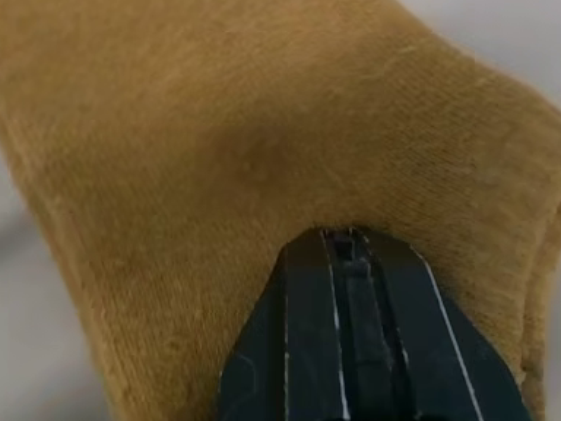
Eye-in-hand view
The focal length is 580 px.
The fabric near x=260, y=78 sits 10.5 centimeters from the camera.
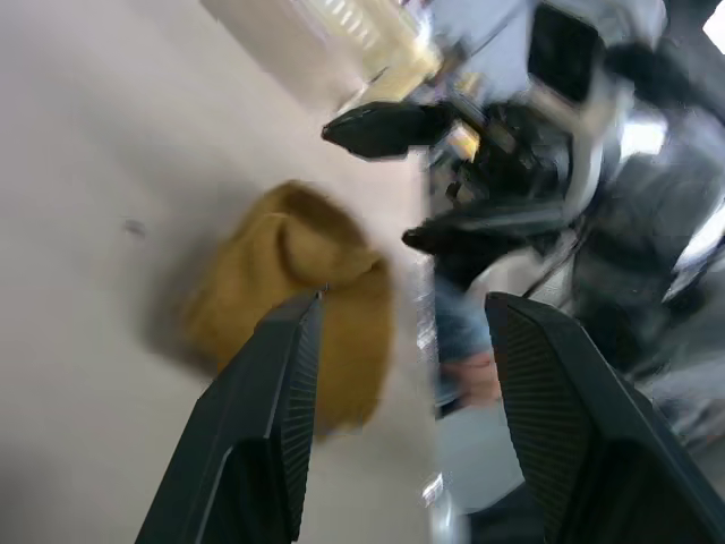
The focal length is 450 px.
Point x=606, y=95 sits 18.9 centimeters from the camera.
